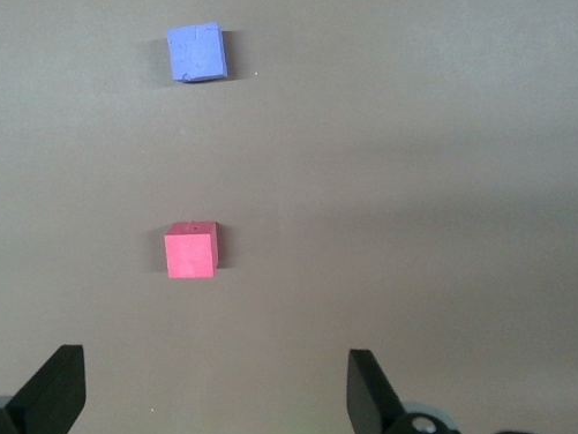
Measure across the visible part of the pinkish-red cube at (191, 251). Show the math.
True span ~ 7.7 cm
Edge pixels: (191, 222), (191, 278)
Apparent span = 278 - 222 = 56 px
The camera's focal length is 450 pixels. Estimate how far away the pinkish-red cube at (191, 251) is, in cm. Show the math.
Distance = focal length * true span / apparent span = 450 * 7.7 / 56 = 61.9 cm
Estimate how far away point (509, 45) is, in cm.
56.0
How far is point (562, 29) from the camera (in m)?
0.553
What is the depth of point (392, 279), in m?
0.634
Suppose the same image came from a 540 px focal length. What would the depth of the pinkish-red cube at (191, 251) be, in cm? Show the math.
Distance = focal length * true span / apparent span = 540 * 7.7 / 56 = 74.2 cm
